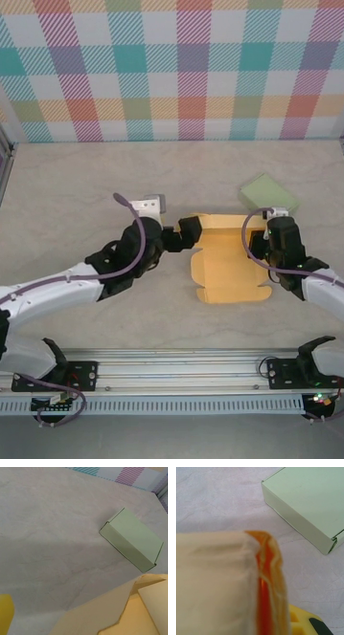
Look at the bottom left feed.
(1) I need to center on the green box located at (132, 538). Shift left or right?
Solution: Right
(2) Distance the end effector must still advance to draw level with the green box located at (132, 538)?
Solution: 298 millimeters
